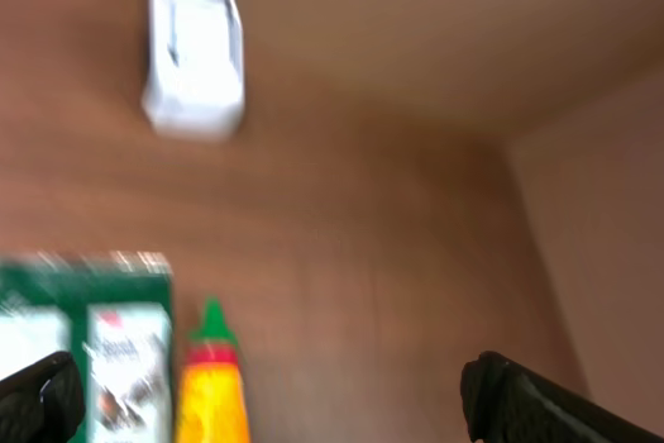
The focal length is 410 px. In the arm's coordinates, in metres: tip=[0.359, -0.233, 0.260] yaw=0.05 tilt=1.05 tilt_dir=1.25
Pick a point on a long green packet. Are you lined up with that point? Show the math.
Long green packet: pixel (85, 305)
Going straight down, the gripper lands at: (80, 417)
Gap right in the image ≈ -0.015 m
Gap up in the image ≈ 0.081 m
Image right, in the arm's axes = (cos(yaw), sin(yaw)) = (cos(0.05), sin(0.05)) = (0.999, 0.050)
Image up, in the arm's axes = (-sin(yaw), cos(yaw)) = (-0.050, 0.999)
Move = gap right · image right + gap up · image up = -0.015 · (0.999, 0.050) + 0.081 · (-0.050, 0.999) = (-0.019, 0.080) m
Goal = tip + move = (0.359, -0.233) + (-0.019, 0.080) = (0.340, -0.153) m
Length of the move = √((-0.019)² + 0.080²) = 0.082 m
Lined up (within 0.02 m)? 0.082 ≥ 0.02, so no
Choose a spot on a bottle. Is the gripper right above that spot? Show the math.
Bottle: pixel (211, 415)
Going straight down, the gripper lands at: (80, 417)
Gap right in the image ≈ 0.076 m
Gap up in the image ≈ 0.002 m
Image right, in the arm's axes = (cos(yaw), sin(yaw)) = (cos(0.05), sin(0.05)) = (0.999, 0.050)
Image up, in the arm's axes = (-sin(yaw), cos(yaw)) = (-0.050, 0.999)
Move = gap right · image right + gap up · image up = 0.076 · (0.999, 0.050) + 0.002 · (-0.050, 0.999) = (0.076, 0.006) m
Goal = tip + move = (0.359, -0.233) + (0.076, 0.006) = (0.435, -0.227) m
Length of the move = √(0.076² + 0.006²) = 0.076 m
Lined up (within 0.02 m)? 0.076 ≥ 0.02, so no
